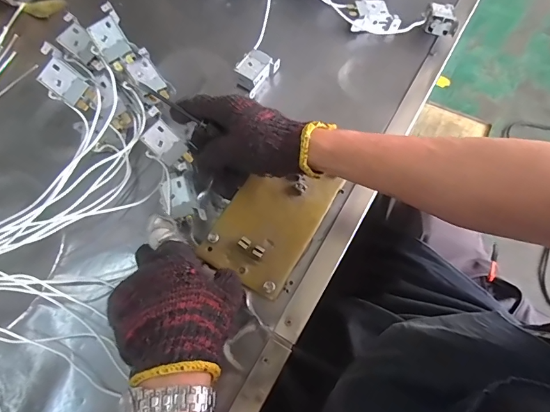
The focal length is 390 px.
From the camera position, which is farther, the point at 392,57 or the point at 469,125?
the point at 469,125

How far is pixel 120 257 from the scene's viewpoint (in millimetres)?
419

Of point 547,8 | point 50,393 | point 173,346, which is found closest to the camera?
point 173,346

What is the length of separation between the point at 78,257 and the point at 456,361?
37.7cm

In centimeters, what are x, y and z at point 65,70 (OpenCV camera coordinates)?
(-21.7, -14.0, 39.9)

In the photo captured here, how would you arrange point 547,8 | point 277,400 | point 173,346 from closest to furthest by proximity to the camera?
point 173,346 < point 277,400 < point 547,8

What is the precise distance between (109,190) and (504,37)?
176.7 centimetres

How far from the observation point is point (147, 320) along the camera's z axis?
295mm

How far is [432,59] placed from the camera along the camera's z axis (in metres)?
0.54

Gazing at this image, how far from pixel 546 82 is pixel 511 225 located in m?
1.42

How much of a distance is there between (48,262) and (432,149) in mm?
397

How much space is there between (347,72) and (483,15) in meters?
1.42

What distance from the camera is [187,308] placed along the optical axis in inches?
11.74

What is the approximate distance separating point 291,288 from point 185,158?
0.18 m

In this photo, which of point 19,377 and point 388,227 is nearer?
point 19,377

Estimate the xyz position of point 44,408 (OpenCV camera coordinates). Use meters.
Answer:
(-0.220, 0.194, 0.361)

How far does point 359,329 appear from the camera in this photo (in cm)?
47.6

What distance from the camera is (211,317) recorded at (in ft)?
0.99

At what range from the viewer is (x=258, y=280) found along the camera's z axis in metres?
0.41

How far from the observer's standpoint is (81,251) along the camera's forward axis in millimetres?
421

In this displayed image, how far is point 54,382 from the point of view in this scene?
1.220 ft

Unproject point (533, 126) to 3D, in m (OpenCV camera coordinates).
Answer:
(0.904, -0.279, 1.397)
